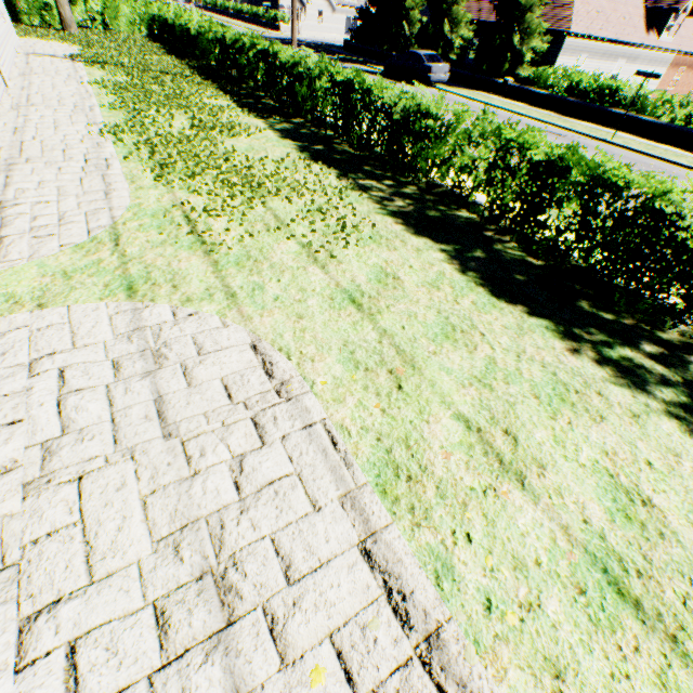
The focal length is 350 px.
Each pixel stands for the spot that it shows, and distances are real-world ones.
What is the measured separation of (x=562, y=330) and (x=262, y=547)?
4.81 meters

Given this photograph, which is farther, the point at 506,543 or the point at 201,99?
the point at 201,99

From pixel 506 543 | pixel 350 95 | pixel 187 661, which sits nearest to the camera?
pixel 187 661

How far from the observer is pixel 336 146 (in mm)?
10531

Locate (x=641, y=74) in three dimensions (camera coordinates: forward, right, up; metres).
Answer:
(14.01, 11.93, 11.01)

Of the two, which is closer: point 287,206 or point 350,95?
point 287,206

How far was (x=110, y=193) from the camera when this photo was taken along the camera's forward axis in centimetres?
666

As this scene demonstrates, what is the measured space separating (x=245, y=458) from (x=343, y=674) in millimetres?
1678

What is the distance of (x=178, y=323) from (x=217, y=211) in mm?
3236

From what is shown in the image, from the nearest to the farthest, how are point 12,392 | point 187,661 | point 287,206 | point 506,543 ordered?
point 187,661 < point 506,543 < point 12,392 < point 287,206

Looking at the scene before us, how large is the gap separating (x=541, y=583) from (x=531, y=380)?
2237 millimetres

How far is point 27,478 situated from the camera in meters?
2.82

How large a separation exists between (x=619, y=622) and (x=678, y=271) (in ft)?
14.8

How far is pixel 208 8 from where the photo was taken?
202ft

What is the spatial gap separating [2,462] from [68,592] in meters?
1.33

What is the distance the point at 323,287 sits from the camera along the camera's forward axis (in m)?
5.18

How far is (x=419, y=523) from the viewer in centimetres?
290

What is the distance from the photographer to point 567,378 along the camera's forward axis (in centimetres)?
434

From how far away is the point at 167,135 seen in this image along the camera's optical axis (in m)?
9.30

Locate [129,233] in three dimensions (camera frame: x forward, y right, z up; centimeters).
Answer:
(570, -357, 186)

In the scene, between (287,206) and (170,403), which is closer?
(170,403)

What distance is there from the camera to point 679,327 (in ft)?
17.5

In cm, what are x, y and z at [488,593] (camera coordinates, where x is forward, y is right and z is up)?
(259, 106, -185)
